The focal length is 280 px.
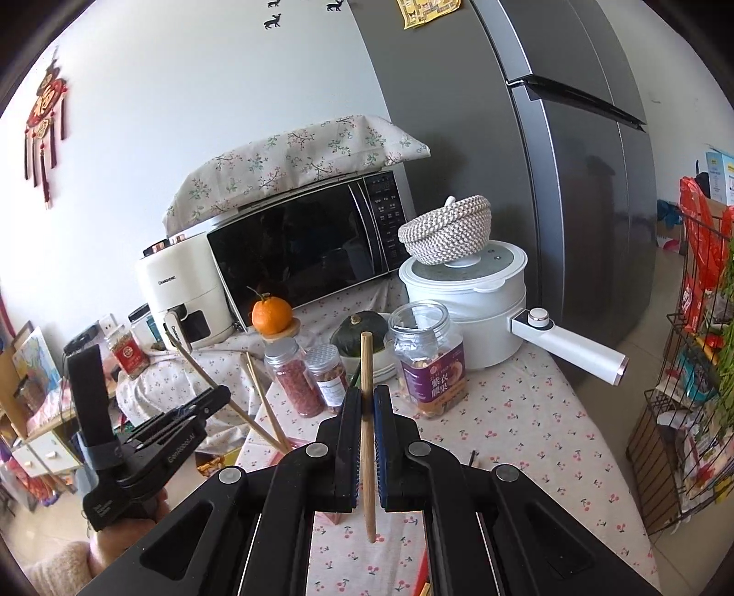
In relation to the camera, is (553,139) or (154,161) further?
(154,161)

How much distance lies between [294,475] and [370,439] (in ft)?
0.18

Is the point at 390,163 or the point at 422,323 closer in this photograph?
the point at 422,323

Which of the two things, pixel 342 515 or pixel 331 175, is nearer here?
pixel 342 515

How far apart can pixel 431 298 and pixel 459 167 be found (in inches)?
16.91

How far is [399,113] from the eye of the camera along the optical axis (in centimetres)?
72.6

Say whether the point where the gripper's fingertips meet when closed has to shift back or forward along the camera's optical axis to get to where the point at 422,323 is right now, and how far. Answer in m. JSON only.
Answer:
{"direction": "forward", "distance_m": 0.259}

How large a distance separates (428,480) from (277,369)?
40.9 cm

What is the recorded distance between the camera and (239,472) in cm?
6.6

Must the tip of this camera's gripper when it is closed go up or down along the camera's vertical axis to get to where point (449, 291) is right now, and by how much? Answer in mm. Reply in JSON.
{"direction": "up", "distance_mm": 83}

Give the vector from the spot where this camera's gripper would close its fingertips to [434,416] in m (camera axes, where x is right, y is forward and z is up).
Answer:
(0.103, 0.298, -0.114)

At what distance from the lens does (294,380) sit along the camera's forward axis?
45.4 centimetres

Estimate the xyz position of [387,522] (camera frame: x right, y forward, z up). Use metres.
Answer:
(0.023, 0.292, -0.252)

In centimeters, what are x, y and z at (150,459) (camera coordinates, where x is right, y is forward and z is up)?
(-13.1, 11.6, -8.2)

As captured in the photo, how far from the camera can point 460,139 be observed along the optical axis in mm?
560

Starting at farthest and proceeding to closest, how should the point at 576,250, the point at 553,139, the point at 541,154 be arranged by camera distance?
the point at 576,250
the point at 541,154
the point at 553,139

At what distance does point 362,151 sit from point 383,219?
0.551 ft

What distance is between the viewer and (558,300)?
49.9cm

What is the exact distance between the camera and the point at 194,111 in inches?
23.63

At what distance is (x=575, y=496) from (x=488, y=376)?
10.54 inches

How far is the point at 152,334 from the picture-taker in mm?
675

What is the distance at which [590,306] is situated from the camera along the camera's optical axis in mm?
536

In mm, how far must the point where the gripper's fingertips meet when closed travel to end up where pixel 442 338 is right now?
263

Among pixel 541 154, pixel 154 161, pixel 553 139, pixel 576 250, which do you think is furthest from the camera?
pixel 154 161

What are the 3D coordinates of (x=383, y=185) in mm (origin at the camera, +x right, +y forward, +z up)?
(33, 593, 314)

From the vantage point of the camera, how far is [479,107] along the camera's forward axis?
0.45 m

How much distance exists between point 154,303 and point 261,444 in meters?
0.47
